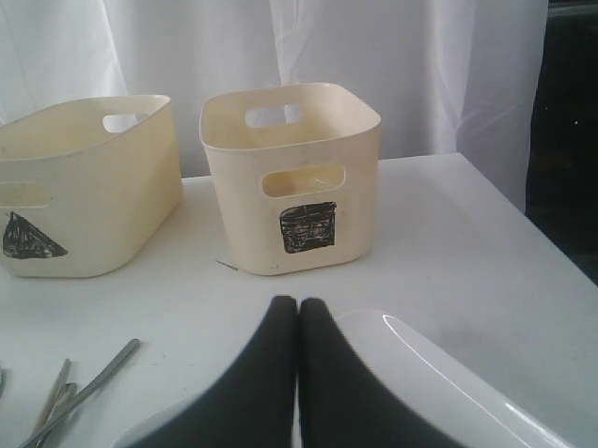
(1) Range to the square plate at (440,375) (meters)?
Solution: ~0.348 m.
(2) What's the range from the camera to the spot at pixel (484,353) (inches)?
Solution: ~14.4 in.
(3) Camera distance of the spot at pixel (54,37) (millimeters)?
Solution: ~694 mm.
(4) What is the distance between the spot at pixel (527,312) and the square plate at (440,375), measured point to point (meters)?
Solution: ~0.110 m.
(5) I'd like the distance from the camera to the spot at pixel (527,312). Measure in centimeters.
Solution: ~40.1 cm.
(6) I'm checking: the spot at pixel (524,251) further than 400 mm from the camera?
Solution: Yes.
